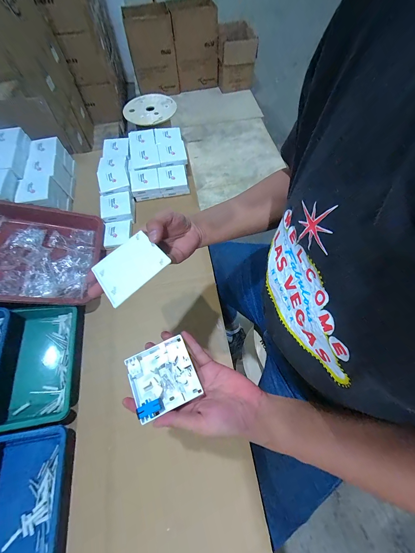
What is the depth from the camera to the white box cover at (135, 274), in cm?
29.9
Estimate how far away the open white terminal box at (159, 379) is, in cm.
32.2
